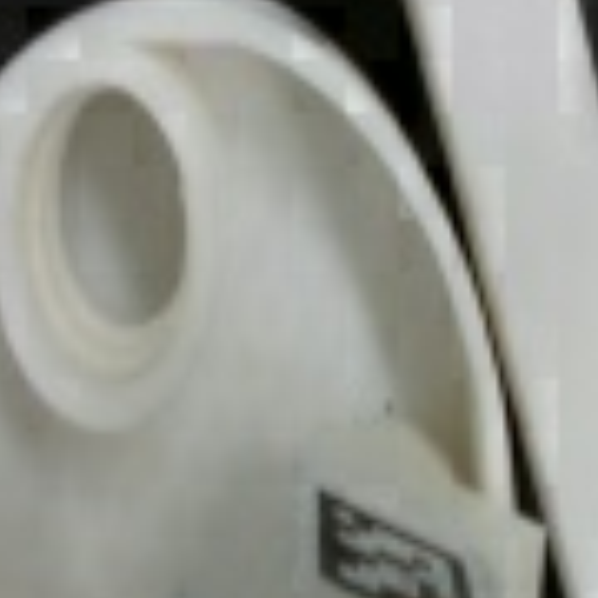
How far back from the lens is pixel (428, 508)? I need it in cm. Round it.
15 cm, roughly.
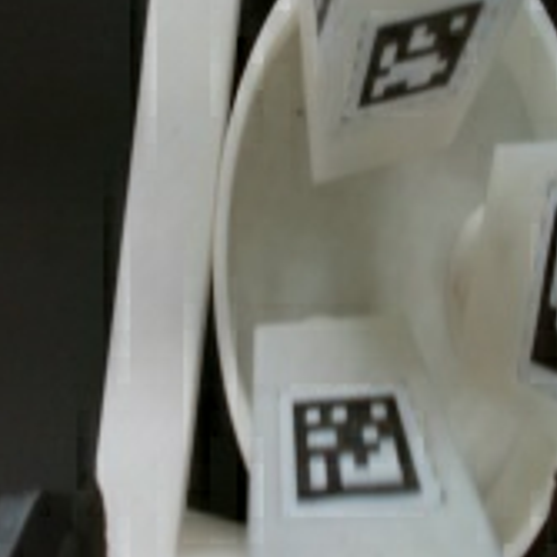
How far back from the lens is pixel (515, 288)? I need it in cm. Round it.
12 cm, roughly.
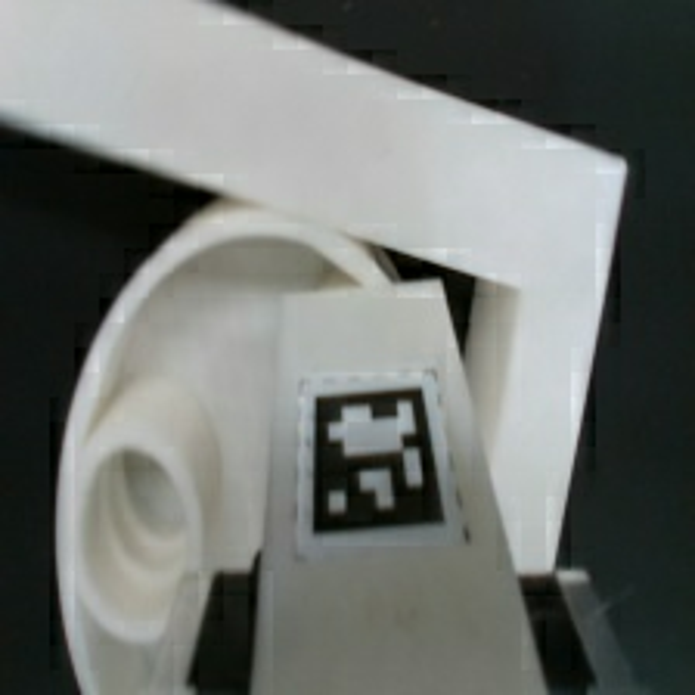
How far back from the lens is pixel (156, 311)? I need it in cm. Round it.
13 cm, roughly.
